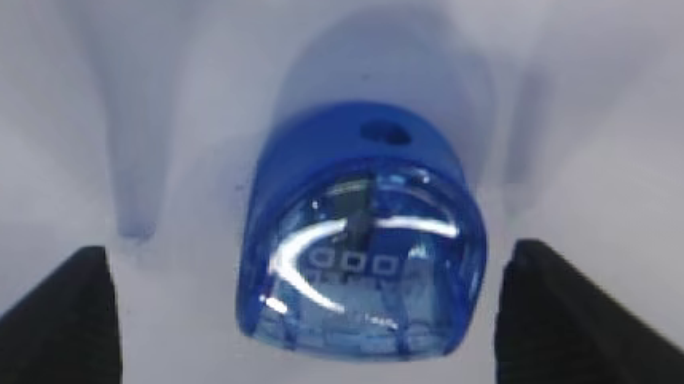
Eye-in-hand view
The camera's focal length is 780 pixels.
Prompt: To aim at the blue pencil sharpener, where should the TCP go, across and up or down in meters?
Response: right by 0.009 metres and up by 0.007 metres

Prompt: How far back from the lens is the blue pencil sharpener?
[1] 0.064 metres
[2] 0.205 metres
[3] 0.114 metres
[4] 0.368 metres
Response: [3] 0.114 metres

